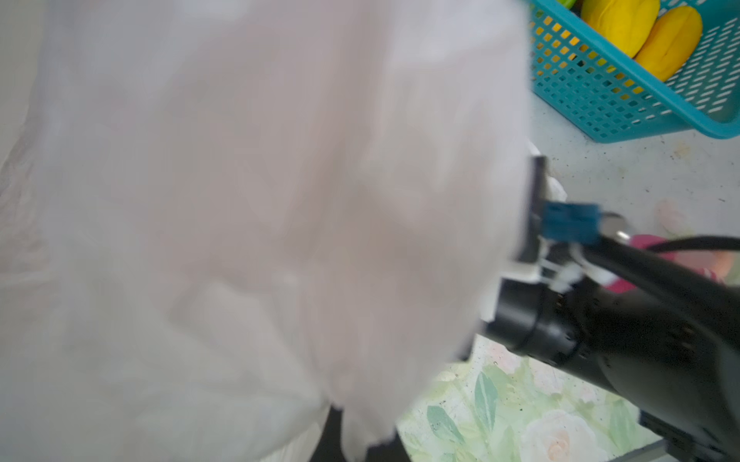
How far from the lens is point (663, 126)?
0.262 m

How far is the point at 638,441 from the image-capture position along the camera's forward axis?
28.3cm

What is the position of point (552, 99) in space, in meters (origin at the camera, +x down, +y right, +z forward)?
(-0.144, 0.240, 0.324)

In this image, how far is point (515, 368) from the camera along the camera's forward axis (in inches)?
11.28

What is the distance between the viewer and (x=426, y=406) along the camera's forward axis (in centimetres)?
27.5

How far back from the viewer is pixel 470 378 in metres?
0.282

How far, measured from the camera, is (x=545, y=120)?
33.6 centimetres

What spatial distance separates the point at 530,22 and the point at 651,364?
0.983 feet

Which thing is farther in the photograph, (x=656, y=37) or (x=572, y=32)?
(x=656, y=37)

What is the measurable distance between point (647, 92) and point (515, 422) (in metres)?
0.334

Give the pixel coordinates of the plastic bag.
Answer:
(240, 200)

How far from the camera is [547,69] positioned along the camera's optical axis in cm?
29.7

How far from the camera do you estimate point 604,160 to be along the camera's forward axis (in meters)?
0.333

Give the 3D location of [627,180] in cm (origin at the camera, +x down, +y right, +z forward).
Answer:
(-5.0, 34.0, 33.0)

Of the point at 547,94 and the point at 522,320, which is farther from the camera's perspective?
the point at 547,94

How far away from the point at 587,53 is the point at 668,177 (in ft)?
0.712

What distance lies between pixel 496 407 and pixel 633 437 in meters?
0.154
